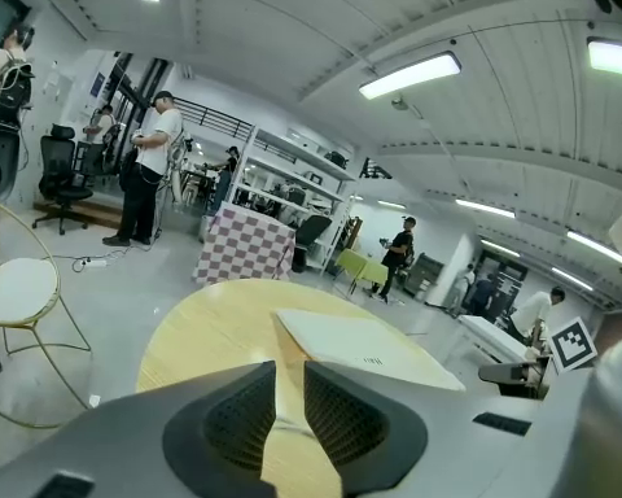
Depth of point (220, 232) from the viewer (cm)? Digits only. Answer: 132
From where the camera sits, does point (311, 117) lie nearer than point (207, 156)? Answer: yep
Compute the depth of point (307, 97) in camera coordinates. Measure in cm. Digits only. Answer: 281
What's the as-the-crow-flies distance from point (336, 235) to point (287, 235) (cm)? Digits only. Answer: 238
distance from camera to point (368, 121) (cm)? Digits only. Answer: 321
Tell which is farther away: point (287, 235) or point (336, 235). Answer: point (336, 235)
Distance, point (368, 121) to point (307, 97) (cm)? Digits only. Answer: 115
